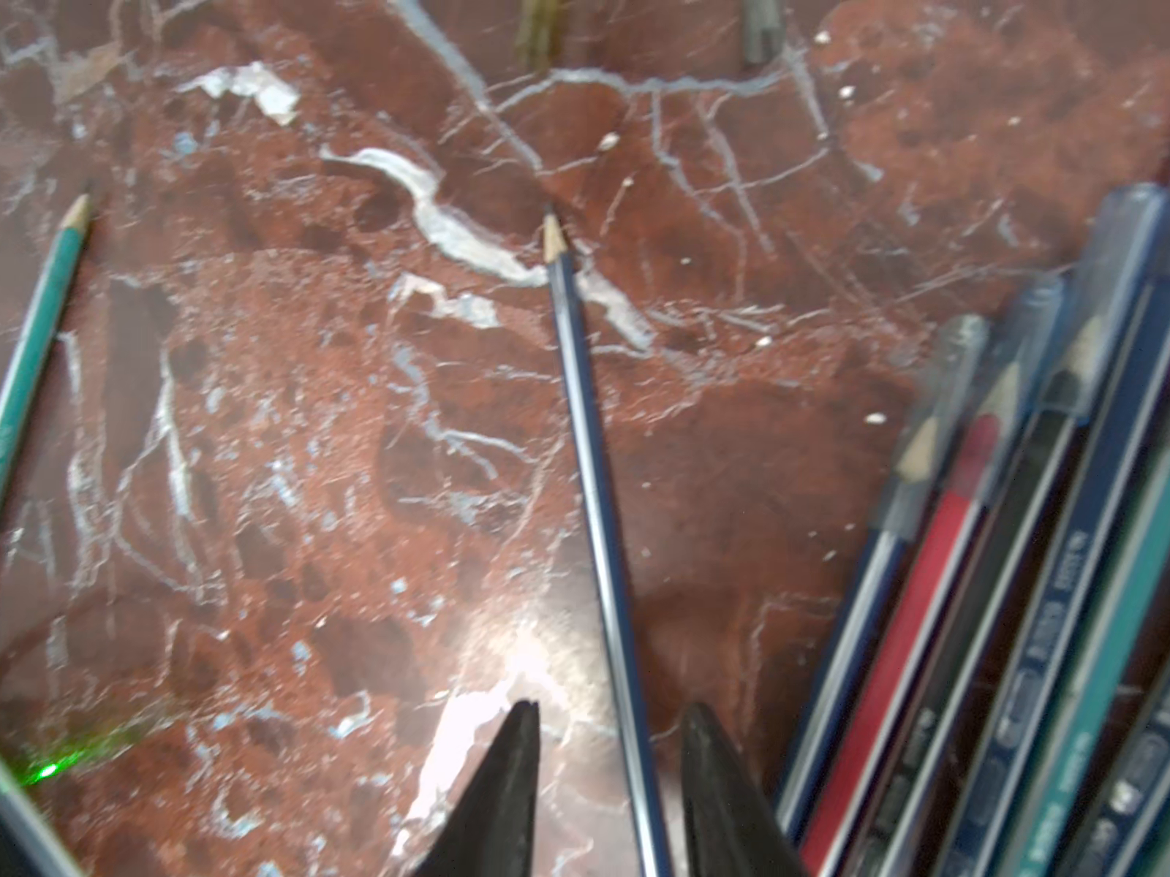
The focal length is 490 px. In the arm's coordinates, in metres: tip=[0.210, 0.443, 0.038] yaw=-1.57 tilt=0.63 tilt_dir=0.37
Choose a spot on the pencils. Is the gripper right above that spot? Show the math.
Pencils: pixel (1060, 532)
Spot straight below the gripper: (637, 677)
Offset right in the picture ≈ 0.088 m
Offset up in the picture ≈ 0.035 m
Picture right, in the arm's axes = (cos(yaw), sin(yaw)) = (cos(-1.57), sin(-1.57)) = (0.001, -1.000)
Picture up, in the arm's axes = (-sin(yaw), cos(yaw)) = (1.000, 0.001)
Move = offset right × picture right + offset up × picture up = 0.088 × (0.001, -1.000) + 0.035 × (1.000, 0.001) = (0.035, -0.088) m
Target = tip + move = (0.210, 0.443) + (0.035, -0.088) = (0.245, 0.355) m
Distance to move = √(0.035² + (-0.088)²) = 0.095 m
Lined up (within 0.02 m)? 0.095 ≥ 0.02, so no
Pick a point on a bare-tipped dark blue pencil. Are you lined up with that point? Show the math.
Bare-tipped dark blue pencil: pixel (589, 455)
Spot straight below the gripper: (637, 677)
Offset right in the picture ≈ -0.012 m
Offset up in the picture ≈ 0.051 m
Picture right, in the arm's axes = (cos(yaw), sin(yaw)) = (cos(-1.57), sin(-1.57)) = (0.001, -1.000)
Picture up, in the arm's axes = (-sin(yaw), cos(yaw)) = (1.000, 0.001)
Move = offset right × picture right + offset up × picture up = -0.012 × (0.001, -1.000) + 0.051 × (1.000, 0.001) = (0.051, 0.012) m
Target = tip + move = (0.210, 0.443) + (0.051, 0.012) = (0.261, 0.455) m
Distance to move = √(0.051² + 0.012²) = 0.052 m
Lined up (within 0.02 m)? 0.052 ≥ 0.02, so no
